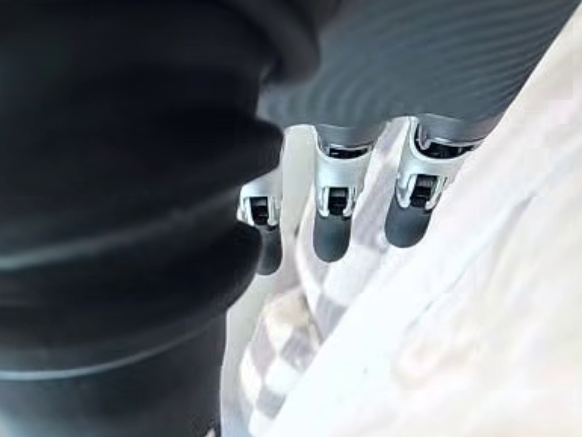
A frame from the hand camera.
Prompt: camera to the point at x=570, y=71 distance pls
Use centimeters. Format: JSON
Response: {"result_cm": 34.0}

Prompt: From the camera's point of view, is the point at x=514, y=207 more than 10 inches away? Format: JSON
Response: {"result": true}

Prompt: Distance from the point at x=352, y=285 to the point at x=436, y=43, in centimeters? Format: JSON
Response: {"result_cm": 71.0}

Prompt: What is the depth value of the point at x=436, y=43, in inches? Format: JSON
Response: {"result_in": 3.1}

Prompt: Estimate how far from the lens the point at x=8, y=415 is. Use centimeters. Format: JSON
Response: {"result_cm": 6.2}

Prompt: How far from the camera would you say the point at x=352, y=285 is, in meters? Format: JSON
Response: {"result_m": 0.771}

